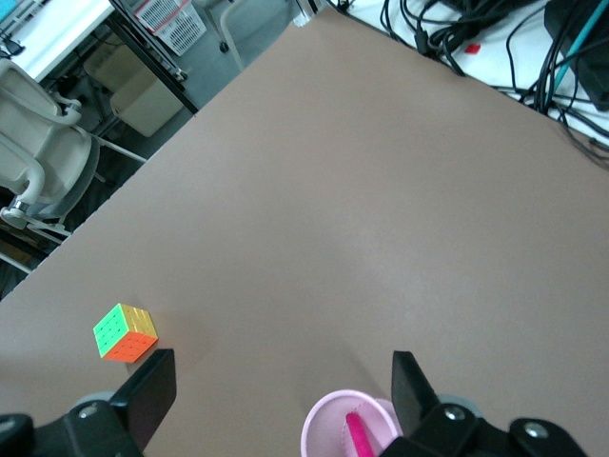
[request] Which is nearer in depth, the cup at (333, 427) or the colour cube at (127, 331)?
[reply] The cup.
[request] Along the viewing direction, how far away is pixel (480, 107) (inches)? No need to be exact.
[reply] ~20 in.
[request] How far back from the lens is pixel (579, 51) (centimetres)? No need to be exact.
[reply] ~42 cm.
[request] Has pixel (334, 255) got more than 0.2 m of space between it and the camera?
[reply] Yes.
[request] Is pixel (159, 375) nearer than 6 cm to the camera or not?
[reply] No.
